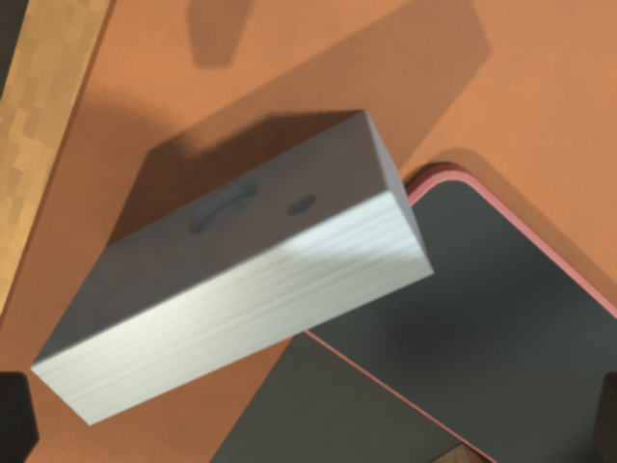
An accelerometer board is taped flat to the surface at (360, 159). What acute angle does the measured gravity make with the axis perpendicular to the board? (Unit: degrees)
~90 deg.
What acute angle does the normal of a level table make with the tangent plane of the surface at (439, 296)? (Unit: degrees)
~90 deg.
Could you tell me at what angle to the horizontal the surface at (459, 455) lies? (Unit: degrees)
~90 deg.
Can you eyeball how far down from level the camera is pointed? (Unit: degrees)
~61 deg.
